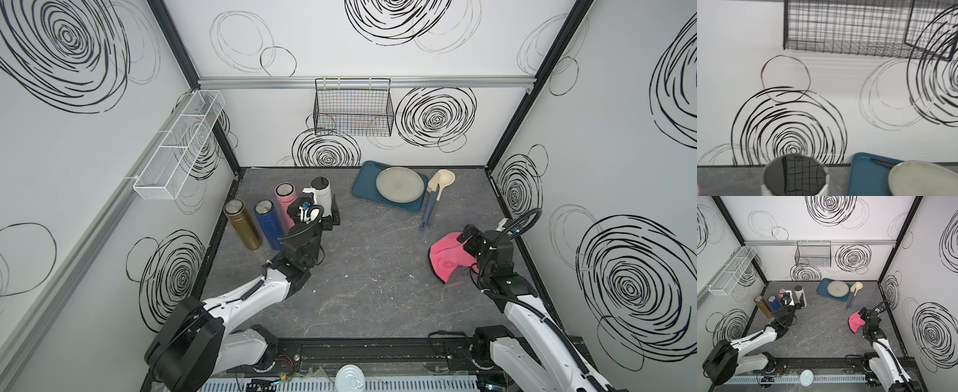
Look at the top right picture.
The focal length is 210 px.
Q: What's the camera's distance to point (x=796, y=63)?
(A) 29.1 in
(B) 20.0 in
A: B
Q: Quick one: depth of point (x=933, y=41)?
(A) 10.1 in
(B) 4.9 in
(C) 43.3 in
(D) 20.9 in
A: D
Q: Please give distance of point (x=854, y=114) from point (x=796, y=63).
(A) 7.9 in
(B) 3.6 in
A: A
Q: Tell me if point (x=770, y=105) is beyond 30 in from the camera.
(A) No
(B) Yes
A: A
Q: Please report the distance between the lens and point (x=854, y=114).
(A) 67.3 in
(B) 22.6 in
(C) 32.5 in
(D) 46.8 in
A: B
